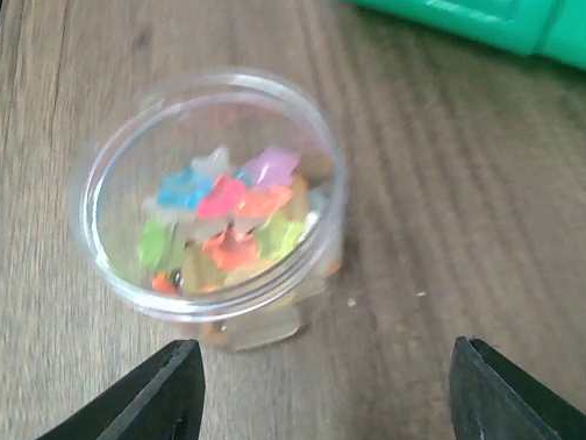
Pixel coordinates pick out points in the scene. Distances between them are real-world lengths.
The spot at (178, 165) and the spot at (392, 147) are 10.0 cm apart.
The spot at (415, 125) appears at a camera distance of 21.2 cm.
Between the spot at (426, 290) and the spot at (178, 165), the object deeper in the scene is the spot at (178, 165).
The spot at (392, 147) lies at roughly 20.7 cm from the camera.
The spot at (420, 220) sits 19.0 cm from the camera.
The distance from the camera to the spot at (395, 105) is 21.7 cm.
